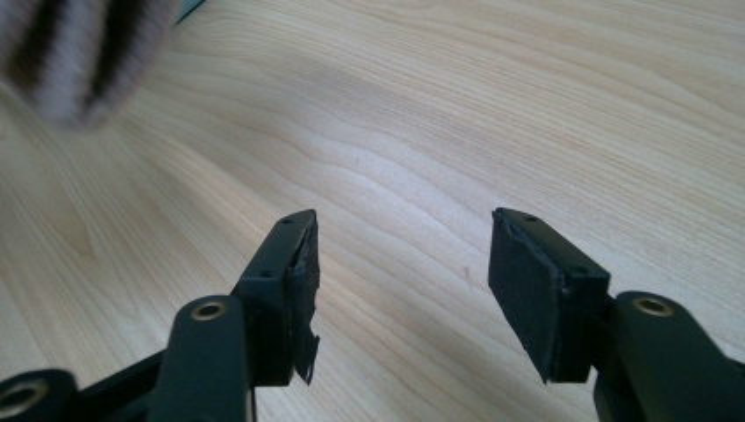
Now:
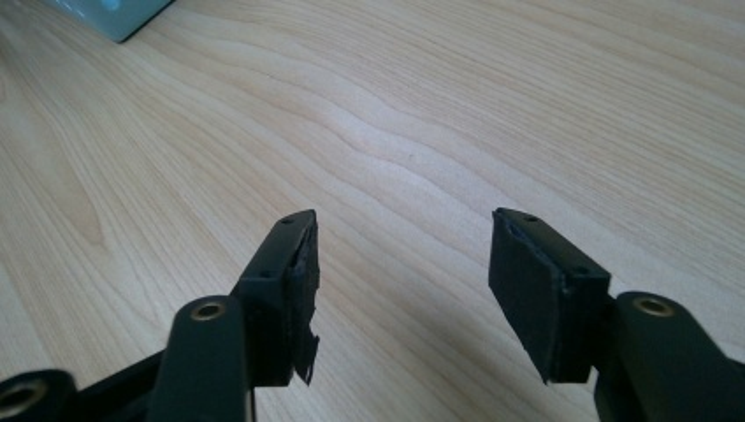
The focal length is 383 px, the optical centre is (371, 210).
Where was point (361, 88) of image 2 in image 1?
[315, 107]
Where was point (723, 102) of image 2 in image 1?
[616, 99]
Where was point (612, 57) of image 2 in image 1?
[527, 67]
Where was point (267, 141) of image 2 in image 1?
[235, 156]
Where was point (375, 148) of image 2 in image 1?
[327, 156]
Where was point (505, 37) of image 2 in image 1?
[438, 56]
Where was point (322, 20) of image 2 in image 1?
[283, 51]
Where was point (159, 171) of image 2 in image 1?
[140, 188]
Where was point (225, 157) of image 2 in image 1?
[199, 172]
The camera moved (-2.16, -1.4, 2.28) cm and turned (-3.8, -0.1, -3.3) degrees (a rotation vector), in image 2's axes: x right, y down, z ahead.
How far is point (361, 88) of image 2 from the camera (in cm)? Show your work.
Match in image 1: (315, 107)
Lens distortion: small
Without the rotation = (315, 107) rotated by (3.8, 0.1, 3.3) degrees = (321, 76)
Parallax in x = 321 - 361 = -40 px
Pixels from centre = 321 - 371 = -50 px
Depth = (focal length × move right - pixels from centre × move ahead) / parallax = (383 × (-2.16) - (-50) × 2.28) / (-40) = (-827.28 - (-114)) / (-40) = -713.28 / (-40) = 17.8 cm
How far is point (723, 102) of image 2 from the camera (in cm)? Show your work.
Match in image 1: (616, 99)
Lens distortion: small
Without the rotation = (616, 99) rotated by (3.8, 0.1, 3.3) degrees = (629, 86)
Parallax in x = 629 - 723 = -94 px
Pixels from centre = 629 - 371 = 258 px
Depth = (focal length × move right - pixels from centre × move ahead) / parallax = (383 × (-2.16) - 258 × 2.28) / (-94) = (-827.28 - 588.24) / (-94) = -1415.52 / (-94) = 15.1 cm
